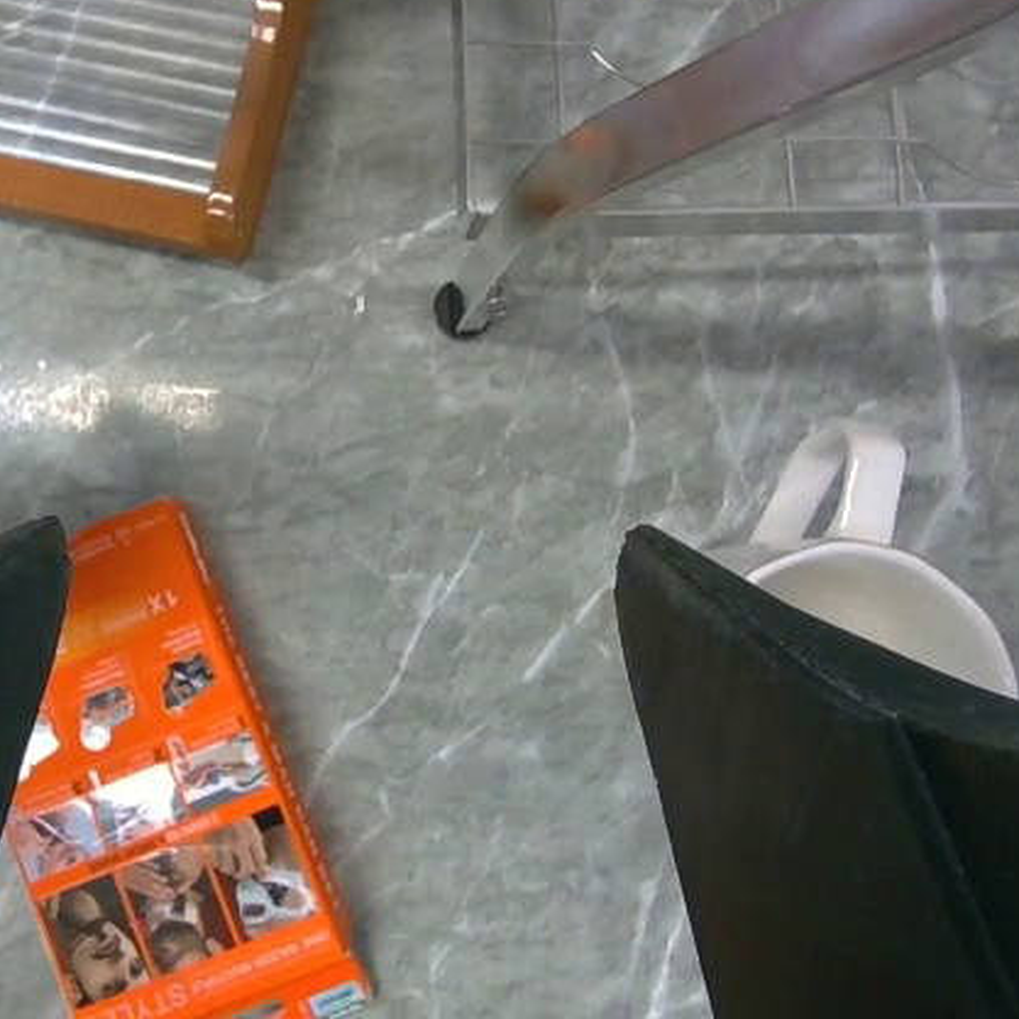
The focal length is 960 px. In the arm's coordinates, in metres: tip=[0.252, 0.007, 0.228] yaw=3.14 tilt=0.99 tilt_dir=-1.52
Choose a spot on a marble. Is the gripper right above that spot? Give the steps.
Marble: pixel (416, 499)
Going straight down, the gripper lands at: (405, 543)
Gap right in the image ≈ 0.004 m
Gap up in the image ≈ 0.017 m
Image right, in the arm's axes = (cos(yaw), sin(yaw)) = (cos(3.14), sin(3.14)) = (-1.000, 0.002)
Image up, in the arm's axes = (-sin(yaw), cos(yaw)) = (-0.002, -1.000)
Move = gap right × image right + gap up × image up = 0.004 × (-1.000, 0.002) + 0.017 × (-0.002, -1.000) = (-0.004, -0.017) m
New position = tip + move = (0.252, 0.007) + (-0.004, -0.017) = (0.248, -0.010) m
Length of the move = √((-0.004)² + (-0.017)²) = 0.017 m
Lined up (within 0.02 m)? 0.017 < 0.02, so yes
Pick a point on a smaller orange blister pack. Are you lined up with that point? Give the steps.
Smaller orange blister pack: pixel (184, 895)
Going straight down, the gripper lands at: (405, 543)
Gap right in the image ≈ -0.077 m
Gap up in the image ≈ -0.123 m
Image right, in the arm's axes = (cos(yaw), sin(yaw)) = (cos(3.14), sin(3.14)) = (-1.000, 0.002)
Image up, in the arm's axes = (-sin(yaw), cos(yaw)) = (-0.002, -1.000)
Move = gap right × image right + gap up × image up = -0.077 × (-1.000, 0.002) + (-0.123) × (-0.002, -1.000) = (0.077, 0.123) m
New position = tip + move = (0.252, 0.007) + (0.077, 0.123) = (0.329, 0.130) m
Length of the move = √(0.077² + 0.123²) = 0.145 m
Lined up (within 0.02 m)? 0.145 ≥ 0.02, so no
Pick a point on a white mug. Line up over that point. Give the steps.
White mug: pixel (846, 577)
Going straight down, the gripper lands at: (405, 543)
Gap right in the image ≈ 0.124 m
Gap up in the image ≈ -0.009 m
Image right, in the arm's axes = (cos(yaw), sin(yaw)) = (cos(3.14), sin(3.14)) = (-1.000, 0.002)
Image up, in the arm's axes = (-sin(yaw), cos(yaw)) = (-0.002, -1.000)
Move = gap right × image right + gap up × image up = 0.124 × (-1.000, 0.002) + (-0.009) × (-0.002, -1.000) = (-0.124, 0.009) m
New position = tip + move = (0.252, 0.007) + (-0.124, 0.009) = (0.128, 0.016) m
Length of the move = √((-0.124)² + 0.009²) = 0.124 m
Already lined up (within 0.02 m)? 0.124 ≥ 0.02, so no
